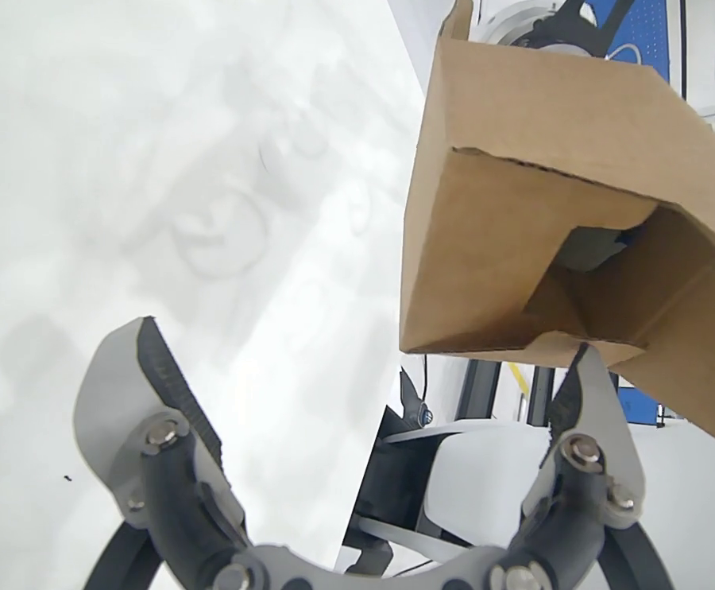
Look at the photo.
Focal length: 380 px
[request] How far into the scene is point 428,334, counting from the camera in millimetres? Reply in plain English.
[reply] Maybe 131 millimeters.
[request] what depth is point 354,563 at
Give it in millimetres. Reply in plain English.
[reply] 813 millimeters or so.
[request] Point 604,51 — depth in millimetres? Reply in plain English.
[reply] Maybe 213 millimeters.
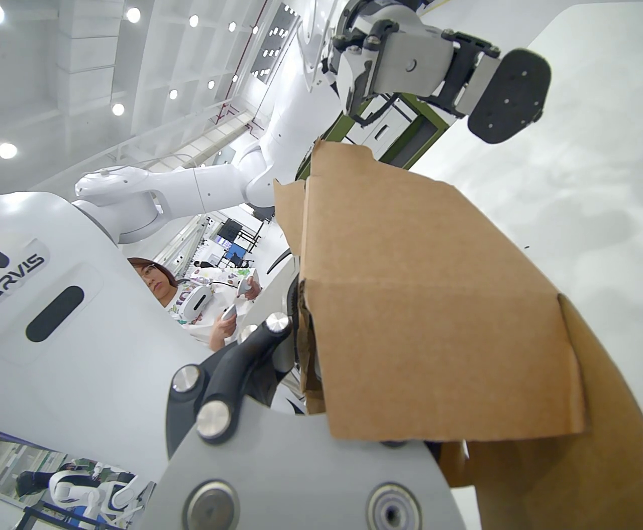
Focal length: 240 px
[request] How far into the scene is point 230,20, counting from the camera in millimetres? Reply in plain English.
[reply] Maybe 5116 millimeters.
[request] what depth is point 346,270 at
Give it in millimetres. Reply in plain English.
[reply] 75 millimeters or so.
[request] Point 208,154 — depth in millimetres? Reply in plain English.
[reply] Maybe 6127 millimeters.
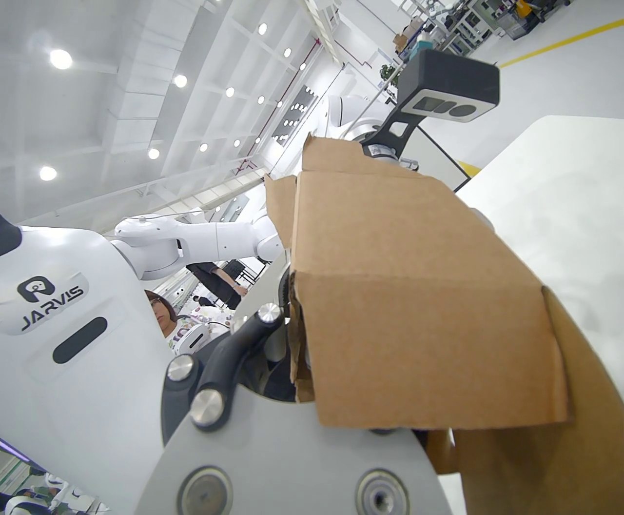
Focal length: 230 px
[request] How far into the scene is point 162,191, counting from the camera in millimetres? Reply in plain English.
[reply] Maybe 5817 millimeters.
[request] what depth is point 79,349 at
Give it in millimetres. Reply in plain English.
[reply] 269 millimeters or so.
[request] Point 215,115 — depth in millimetres? Reply in plain English.
[reply] Maybe 5521 millimeters.
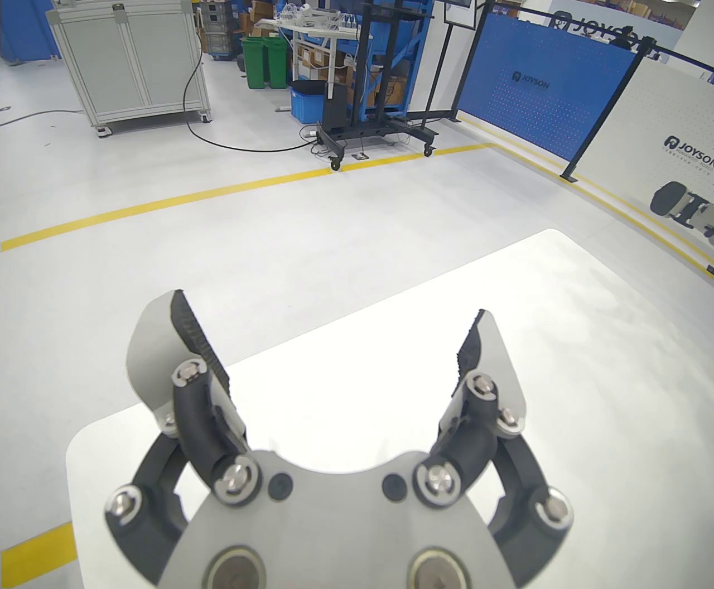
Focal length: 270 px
[request] How far into the scene is point 505,427, counting from the camera in millimetres? Reply in plain English.
[reply] Maybe 77 millimeters.
[request] what depth is point 370,241 at
Give it in millimetres. Reply in plain English.
[reply] 1522 millimeters or so.
[request] Point 256,163 — depth in millimetres? Reply in plain English.
[reply] Maybe 1960 millimeters.
